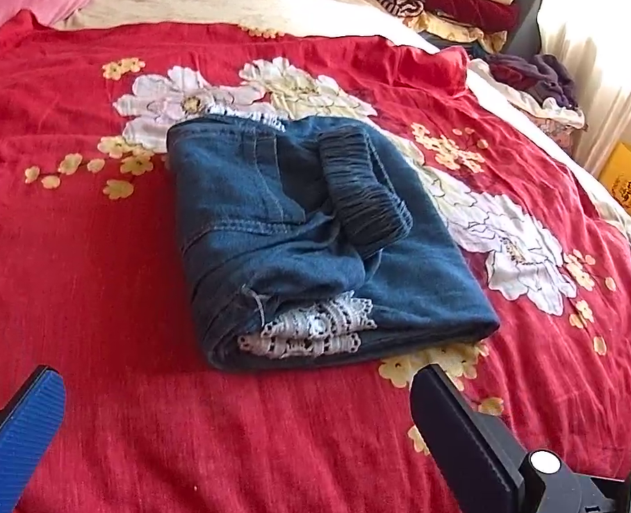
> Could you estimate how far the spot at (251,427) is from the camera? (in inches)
7.6 in.
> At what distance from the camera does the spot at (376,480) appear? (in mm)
It's about 195 mm away.
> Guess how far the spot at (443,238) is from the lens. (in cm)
Looks like 30.4 cm.
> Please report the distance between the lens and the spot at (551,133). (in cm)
143.5 cm, roughly.
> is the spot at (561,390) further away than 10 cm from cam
Yep
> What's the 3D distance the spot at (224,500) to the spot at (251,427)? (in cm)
Around 3.8 cm.
